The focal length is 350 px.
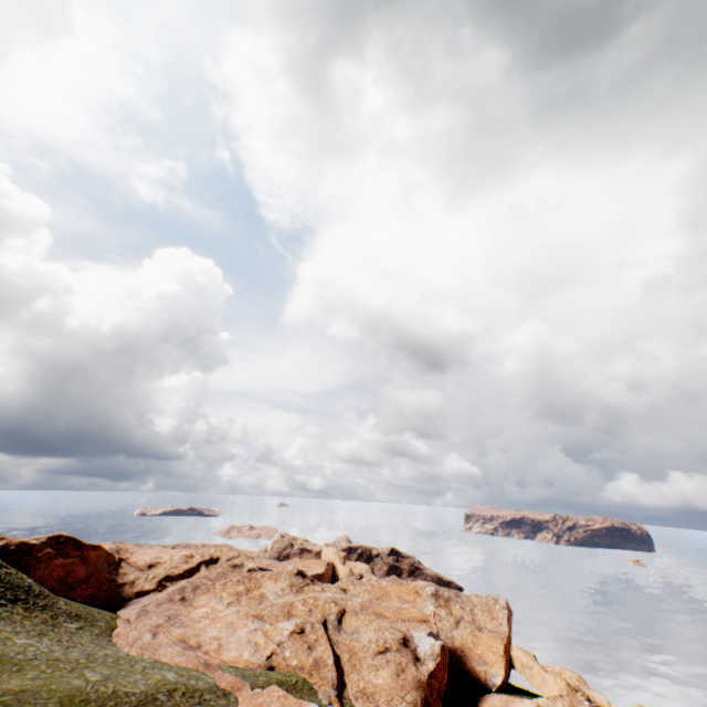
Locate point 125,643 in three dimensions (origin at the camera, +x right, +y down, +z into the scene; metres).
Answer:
(-20.44, 25.98, 31.67)

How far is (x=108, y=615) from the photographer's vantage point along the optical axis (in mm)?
39375

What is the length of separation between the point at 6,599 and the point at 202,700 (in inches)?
879

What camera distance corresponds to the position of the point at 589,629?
247 feet

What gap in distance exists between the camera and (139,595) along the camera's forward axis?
53969 millimetres

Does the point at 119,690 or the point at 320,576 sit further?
the point at 320,576

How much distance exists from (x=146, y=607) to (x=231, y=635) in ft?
43.6

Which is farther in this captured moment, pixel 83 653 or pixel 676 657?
pixel 676 657

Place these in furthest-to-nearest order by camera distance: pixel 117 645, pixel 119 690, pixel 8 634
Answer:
pixel 117 645, pixel 8 634, pixel 119 690

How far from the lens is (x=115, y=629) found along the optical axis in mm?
35812

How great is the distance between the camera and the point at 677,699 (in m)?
50.8

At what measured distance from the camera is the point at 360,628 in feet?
131

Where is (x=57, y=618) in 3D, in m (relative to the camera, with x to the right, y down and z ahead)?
(-27.64, 24.75, 33.06)

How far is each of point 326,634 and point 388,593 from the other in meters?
17.6

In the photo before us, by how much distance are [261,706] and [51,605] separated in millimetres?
25875

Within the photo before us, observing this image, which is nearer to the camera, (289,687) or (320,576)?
(289,687)

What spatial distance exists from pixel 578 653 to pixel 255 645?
6305 cm

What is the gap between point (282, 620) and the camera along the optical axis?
40344 mm

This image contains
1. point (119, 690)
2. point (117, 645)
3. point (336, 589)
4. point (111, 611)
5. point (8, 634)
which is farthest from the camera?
point (336, 589)

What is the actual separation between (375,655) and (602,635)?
221 ft

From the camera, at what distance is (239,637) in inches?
1400

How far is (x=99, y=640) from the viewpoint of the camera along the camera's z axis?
31.6 meters

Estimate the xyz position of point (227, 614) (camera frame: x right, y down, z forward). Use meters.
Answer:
(-14.50, 29.96, 40.53)
